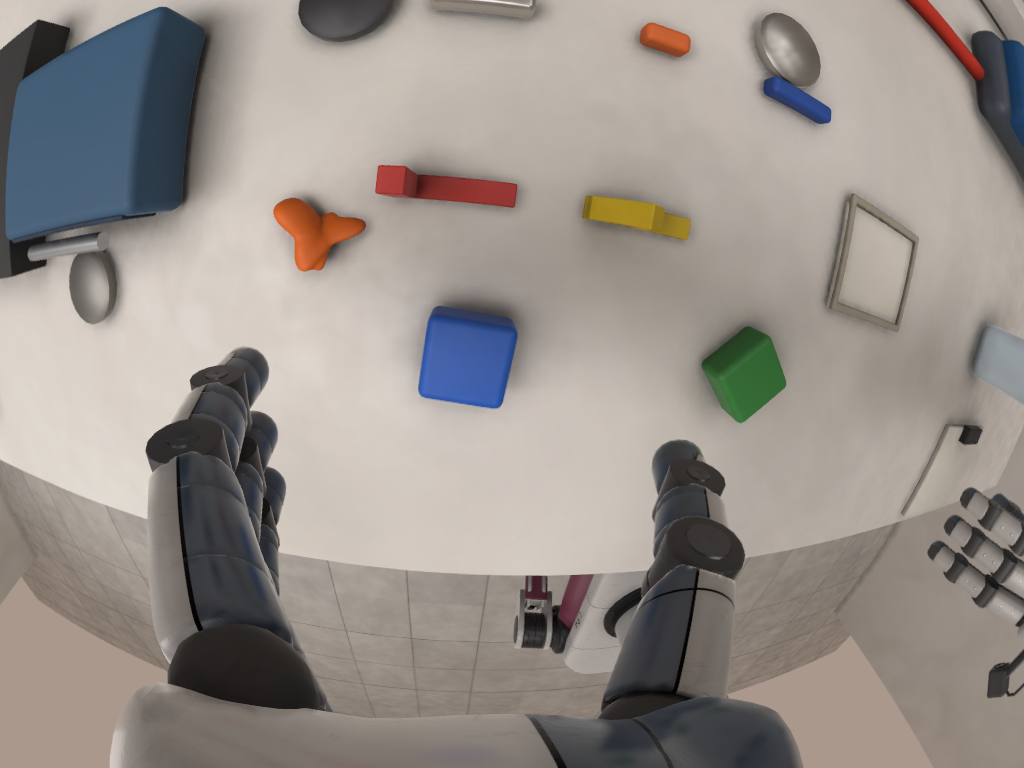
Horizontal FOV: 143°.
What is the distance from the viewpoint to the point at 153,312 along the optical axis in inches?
8.40

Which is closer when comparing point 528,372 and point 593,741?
point 593,741

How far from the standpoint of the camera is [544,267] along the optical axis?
0.767ft

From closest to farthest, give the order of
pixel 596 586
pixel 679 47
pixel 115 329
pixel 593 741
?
pixel 593 741
pixel 679 47
pixel 115 329
pixel 596 586

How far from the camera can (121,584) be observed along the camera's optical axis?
1370 mm

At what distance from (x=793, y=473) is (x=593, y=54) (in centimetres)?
38.9

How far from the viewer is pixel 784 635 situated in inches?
81.08

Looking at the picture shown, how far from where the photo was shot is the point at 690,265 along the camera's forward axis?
240 mm

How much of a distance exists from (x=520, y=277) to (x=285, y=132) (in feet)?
0.56

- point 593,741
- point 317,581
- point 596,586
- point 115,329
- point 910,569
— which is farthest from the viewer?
point 910,569

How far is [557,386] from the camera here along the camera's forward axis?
265 mm

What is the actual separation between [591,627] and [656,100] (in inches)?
33.34

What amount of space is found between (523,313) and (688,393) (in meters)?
0.14

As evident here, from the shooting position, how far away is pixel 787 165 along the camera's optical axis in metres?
0.21

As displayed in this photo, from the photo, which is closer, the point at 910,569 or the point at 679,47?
the point at 679,47

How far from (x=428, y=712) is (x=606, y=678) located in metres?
1.11

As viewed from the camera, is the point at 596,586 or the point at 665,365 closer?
the point at 665,365

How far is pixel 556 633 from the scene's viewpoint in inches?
32.02

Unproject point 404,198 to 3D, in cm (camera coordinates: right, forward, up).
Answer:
(-6.1, 21.0, 10.5)

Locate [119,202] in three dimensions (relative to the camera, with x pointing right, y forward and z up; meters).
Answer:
(-0.216, 0.134, 0.100)

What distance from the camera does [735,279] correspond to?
0.807 ft

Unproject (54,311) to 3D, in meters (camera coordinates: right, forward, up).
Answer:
(-0.407, 0.193, 0.065)

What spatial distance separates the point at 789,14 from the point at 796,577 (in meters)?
2.49
